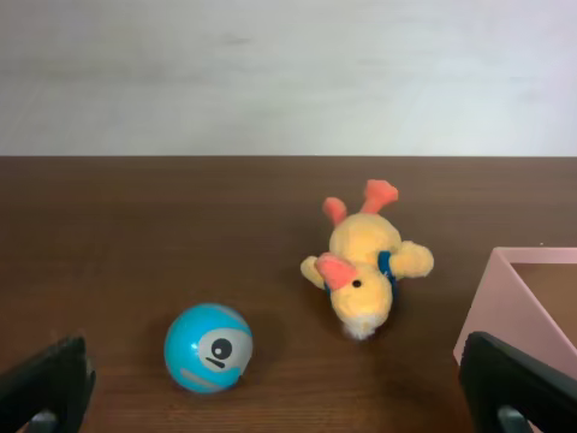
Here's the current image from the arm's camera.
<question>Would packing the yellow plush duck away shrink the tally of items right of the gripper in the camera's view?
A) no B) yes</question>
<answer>B</answer>
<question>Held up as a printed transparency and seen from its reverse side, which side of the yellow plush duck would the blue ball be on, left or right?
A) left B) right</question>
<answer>B</answer>
